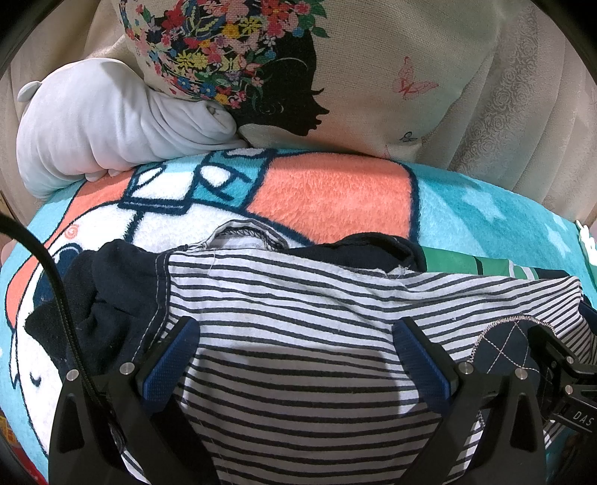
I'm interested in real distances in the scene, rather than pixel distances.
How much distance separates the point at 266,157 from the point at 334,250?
0.13m

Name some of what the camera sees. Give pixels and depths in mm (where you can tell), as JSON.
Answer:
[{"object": "grey plush", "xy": [112, 127]}, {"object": "floral cushion", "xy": [336, 67], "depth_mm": 112}, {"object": "teal cartoon blanket", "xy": [328, 194], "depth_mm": 161}]

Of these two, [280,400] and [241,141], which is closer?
[280,400]

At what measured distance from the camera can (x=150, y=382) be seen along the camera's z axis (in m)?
0.06

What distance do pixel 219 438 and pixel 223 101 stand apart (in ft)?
0.72

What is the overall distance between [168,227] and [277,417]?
0.14m

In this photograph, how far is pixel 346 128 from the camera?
6.54 inches

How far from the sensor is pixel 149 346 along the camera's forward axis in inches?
3.35

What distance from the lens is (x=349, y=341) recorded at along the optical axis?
0.09m

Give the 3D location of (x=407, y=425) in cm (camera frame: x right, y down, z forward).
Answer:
(4.7, 7.5, 6.8)

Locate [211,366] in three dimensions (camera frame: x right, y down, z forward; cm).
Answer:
(-3.9, 5.2, 9.0)

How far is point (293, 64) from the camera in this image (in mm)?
113

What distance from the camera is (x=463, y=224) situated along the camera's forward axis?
0.15m

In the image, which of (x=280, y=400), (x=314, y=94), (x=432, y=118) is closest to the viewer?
(x=280, y=400)

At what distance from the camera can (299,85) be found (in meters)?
0.13

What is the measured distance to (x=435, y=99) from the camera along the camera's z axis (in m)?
0.13

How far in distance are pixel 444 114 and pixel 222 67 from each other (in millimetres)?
199

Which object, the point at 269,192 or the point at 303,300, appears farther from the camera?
the point at 269,192
